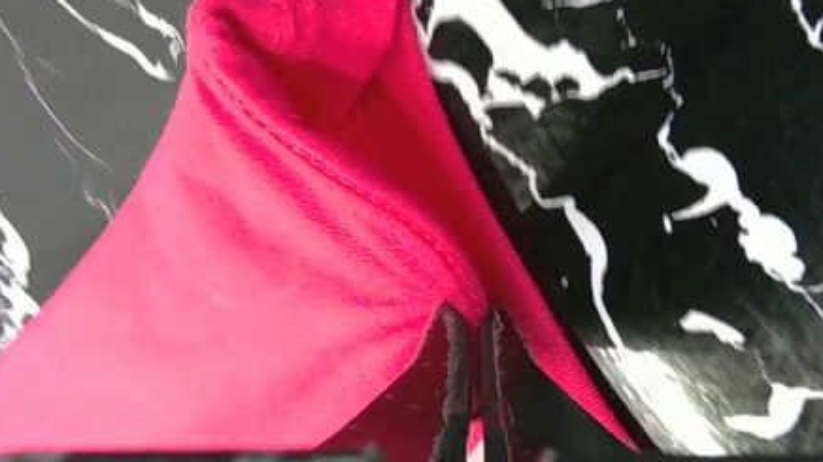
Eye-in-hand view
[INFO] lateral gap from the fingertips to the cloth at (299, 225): Left: 1.4 in.
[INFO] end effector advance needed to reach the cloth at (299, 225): 0.5 in.
